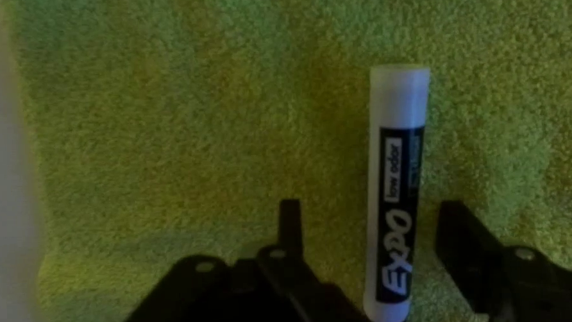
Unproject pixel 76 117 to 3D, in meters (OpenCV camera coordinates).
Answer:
(-0.084, -0.017, 0.190)

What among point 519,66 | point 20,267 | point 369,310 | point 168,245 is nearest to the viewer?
point 519,66

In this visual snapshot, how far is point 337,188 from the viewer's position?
0.564 ft

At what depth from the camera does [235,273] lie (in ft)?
0.406

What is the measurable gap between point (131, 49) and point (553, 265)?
152 millimetres

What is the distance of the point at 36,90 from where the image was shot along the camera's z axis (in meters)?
0.193

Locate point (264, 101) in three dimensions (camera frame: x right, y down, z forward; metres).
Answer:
(-0.008, -0.021, 0.168)

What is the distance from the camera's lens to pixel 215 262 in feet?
0.390

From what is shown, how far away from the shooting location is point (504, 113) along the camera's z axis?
15.1 cm

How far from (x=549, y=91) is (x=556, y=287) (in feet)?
0.229

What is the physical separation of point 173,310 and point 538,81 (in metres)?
0.126

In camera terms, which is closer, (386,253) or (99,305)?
(386,253)

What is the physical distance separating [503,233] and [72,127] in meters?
0.169

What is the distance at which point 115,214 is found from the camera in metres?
0.198

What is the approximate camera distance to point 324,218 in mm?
177

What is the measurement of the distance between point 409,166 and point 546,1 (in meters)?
0.063

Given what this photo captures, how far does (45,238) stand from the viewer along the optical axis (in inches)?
8.61

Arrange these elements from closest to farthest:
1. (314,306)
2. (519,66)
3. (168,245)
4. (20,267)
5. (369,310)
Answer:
(314,306) → (519,66) → (369,310) → (168,245) → (20,267)

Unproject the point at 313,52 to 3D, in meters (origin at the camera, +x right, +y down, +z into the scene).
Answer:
(0.009, -0.037, 0.159)

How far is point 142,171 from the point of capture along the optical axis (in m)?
0.189

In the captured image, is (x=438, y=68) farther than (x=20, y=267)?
No

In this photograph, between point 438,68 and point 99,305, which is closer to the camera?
point 438,68

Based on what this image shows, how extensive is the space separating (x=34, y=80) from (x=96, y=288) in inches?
3.69
